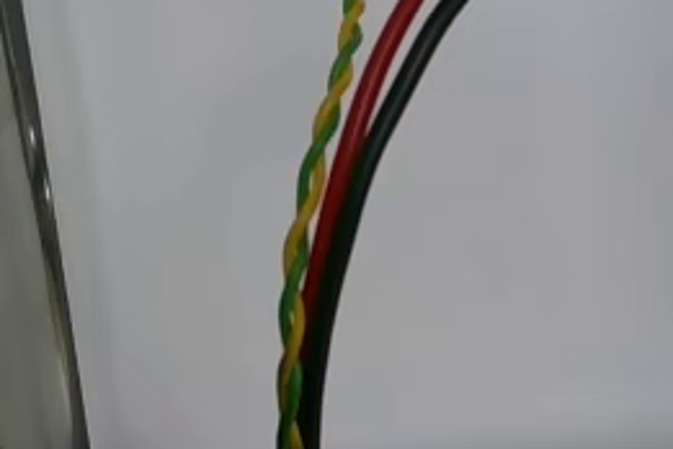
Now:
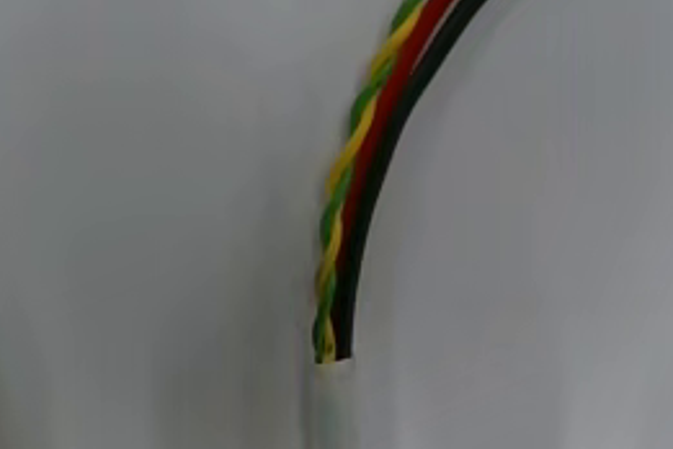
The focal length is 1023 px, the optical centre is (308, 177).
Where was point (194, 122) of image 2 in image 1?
out of view
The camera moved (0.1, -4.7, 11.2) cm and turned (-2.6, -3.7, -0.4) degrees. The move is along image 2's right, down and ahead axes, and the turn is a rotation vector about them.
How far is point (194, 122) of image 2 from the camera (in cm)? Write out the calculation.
Same point in image 1: out of view, so can't triangulate
Depth by eye ~ 10.2 cm
